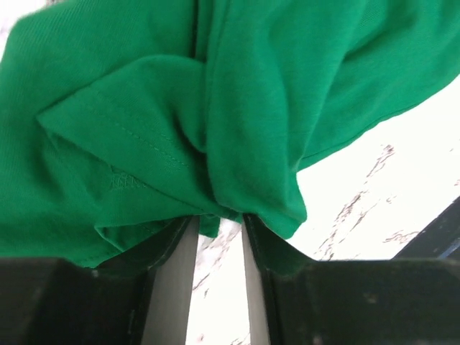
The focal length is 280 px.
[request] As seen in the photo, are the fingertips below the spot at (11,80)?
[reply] yes
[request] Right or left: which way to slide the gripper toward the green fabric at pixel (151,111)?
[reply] left
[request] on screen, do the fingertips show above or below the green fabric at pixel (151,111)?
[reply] below
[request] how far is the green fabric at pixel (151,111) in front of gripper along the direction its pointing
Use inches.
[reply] 0.7 in
